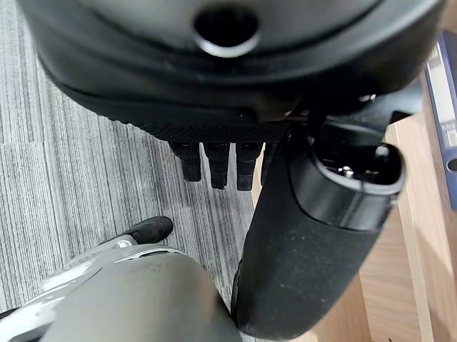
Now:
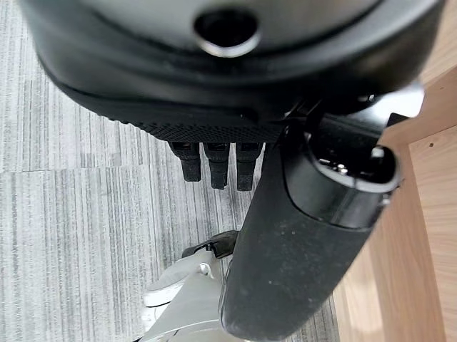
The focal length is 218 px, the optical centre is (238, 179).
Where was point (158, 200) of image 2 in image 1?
[58, 186]
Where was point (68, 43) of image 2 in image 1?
on the gripper
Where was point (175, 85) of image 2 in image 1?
on the gripper
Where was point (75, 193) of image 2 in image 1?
out of view
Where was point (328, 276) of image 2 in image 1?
on the gripper
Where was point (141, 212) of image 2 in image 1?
[35, 201]
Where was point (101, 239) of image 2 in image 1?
out of view
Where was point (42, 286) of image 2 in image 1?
out of view
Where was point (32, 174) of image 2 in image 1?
out of view
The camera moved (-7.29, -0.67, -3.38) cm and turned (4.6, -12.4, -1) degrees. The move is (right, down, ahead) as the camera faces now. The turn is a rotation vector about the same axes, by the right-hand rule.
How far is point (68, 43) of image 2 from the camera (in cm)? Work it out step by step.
Same point in image 1: it moves with the camera, so can't triangulate
Estimated depth: about 4.5 cm
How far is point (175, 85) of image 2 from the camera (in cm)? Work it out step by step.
Same point in image 1: it moves with the camera, so can't triangulate
Estimated depth: about 5.2 cm
